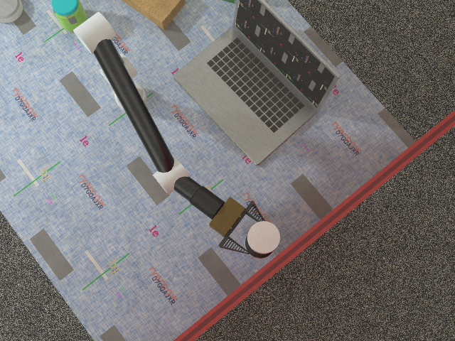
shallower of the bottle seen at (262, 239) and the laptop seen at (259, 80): The bottle
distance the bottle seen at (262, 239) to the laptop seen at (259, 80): 0.50 meters
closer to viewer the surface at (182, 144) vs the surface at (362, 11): The surface at (182, 144)
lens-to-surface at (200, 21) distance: 1.56 meters
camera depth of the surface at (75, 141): 1.48 meters
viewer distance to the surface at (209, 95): 1.50 meters
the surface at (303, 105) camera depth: 1.49 meters
